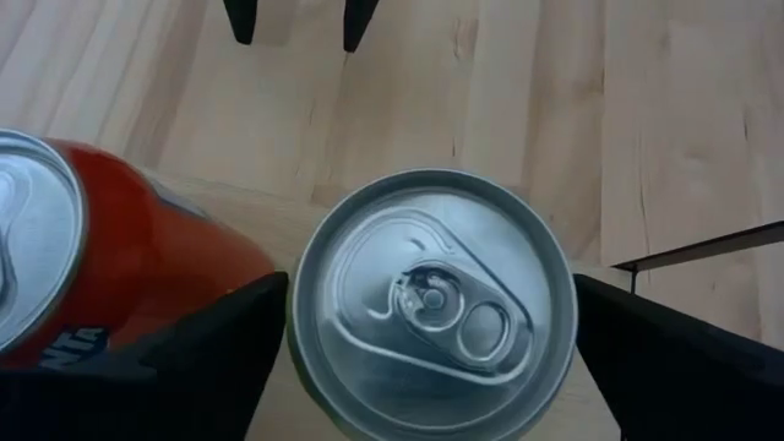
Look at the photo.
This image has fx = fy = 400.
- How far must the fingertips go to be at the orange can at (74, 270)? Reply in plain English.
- 9.1 cm, roughly.
